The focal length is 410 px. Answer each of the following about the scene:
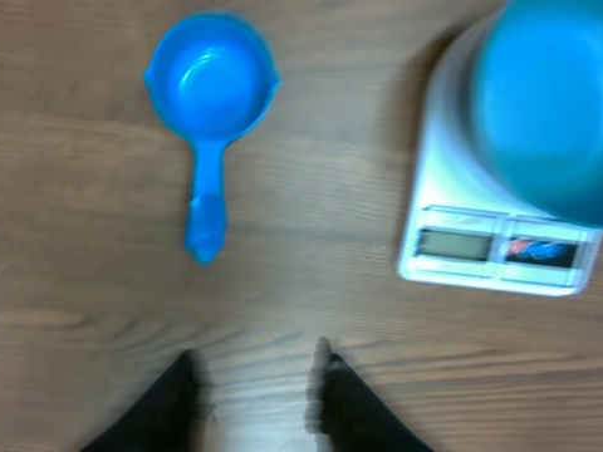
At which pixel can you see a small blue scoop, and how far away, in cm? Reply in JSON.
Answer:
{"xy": [209, 94], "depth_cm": 32.4}

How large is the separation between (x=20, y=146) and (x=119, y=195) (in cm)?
8.9

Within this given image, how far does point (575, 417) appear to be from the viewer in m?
0.393

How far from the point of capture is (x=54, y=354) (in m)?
0.333

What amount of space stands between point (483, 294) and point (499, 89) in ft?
0.563

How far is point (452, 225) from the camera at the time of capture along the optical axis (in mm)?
340

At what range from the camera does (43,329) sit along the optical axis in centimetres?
33.0

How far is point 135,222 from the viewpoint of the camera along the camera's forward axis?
0.330 metres

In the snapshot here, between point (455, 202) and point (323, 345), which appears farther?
point (323, 345)

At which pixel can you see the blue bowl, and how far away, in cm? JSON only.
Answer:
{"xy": [579, 99], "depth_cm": 31.9}

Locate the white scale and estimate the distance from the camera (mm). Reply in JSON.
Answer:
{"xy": [499, 245], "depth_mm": 348}

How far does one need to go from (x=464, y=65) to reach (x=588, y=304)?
0.248 metres

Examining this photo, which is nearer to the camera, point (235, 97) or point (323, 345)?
point (235, 97)

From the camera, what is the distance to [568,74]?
31.6 cm

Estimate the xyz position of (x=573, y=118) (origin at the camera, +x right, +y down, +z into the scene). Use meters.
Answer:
(0.202, -0.080, 0.321)

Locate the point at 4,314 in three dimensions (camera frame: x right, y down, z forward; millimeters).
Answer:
(-253, 76, 325)

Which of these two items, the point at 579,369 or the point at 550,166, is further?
the point at 579,369

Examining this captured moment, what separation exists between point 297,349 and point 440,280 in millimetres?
135

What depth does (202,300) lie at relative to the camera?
34.3cm

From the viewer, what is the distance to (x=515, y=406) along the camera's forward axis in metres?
0.385
